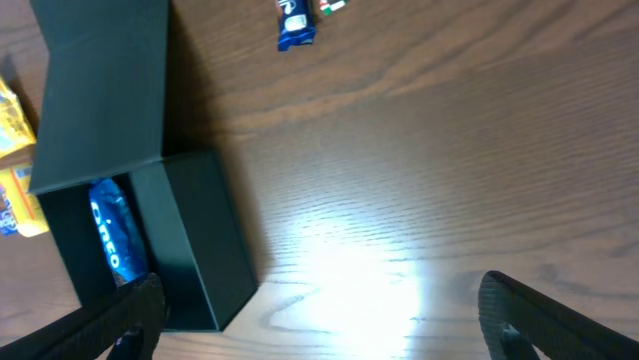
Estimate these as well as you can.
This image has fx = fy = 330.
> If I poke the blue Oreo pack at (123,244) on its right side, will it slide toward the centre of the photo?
No.
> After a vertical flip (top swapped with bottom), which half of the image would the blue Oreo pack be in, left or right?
Left.
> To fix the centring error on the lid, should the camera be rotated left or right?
Left.
